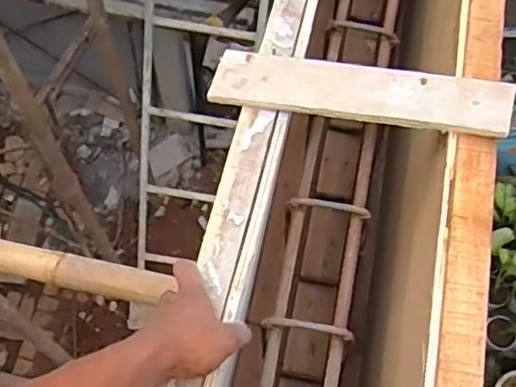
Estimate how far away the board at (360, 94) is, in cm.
67.1
